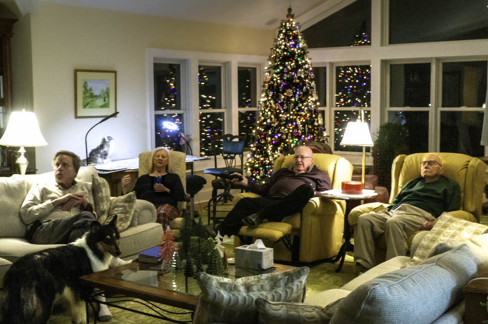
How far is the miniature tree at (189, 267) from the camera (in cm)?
421.1
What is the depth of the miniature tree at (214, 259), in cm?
427.4
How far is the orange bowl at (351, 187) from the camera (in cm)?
630.6
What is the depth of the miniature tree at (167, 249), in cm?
423.1
